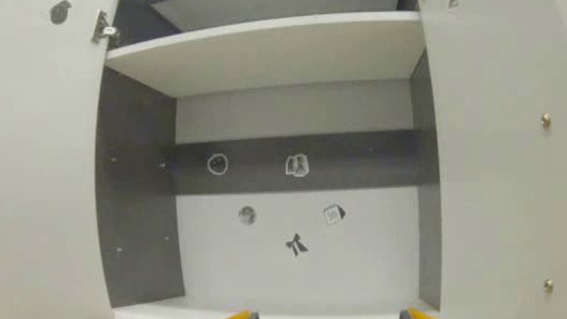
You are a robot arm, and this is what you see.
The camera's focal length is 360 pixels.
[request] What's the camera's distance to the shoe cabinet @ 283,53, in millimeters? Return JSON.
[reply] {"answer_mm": 523}
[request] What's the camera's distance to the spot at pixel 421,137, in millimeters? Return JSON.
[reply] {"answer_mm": 575}
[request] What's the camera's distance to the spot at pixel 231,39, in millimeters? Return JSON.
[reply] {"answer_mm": 466}
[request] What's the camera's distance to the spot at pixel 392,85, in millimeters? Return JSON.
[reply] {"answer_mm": 657}
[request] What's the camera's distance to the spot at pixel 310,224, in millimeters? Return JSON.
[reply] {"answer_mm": 702}
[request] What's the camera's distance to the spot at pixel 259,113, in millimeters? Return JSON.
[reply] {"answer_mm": 729}
